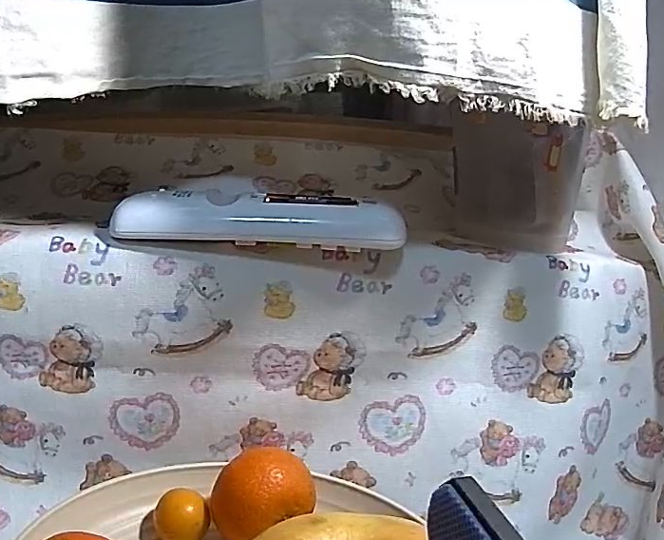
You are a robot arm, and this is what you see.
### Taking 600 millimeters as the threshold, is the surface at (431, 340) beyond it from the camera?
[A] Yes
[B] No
[B]

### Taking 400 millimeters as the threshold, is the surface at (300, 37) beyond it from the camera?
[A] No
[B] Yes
[A]

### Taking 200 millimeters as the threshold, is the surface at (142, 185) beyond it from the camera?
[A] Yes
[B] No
[A]

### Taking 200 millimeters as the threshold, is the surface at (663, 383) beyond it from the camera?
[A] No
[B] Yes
[B]

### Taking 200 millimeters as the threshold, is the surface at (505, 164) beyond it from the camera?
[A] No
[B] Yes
[B]

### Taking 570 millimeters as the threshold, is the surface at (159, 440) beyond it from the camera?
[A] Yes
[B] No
[B]

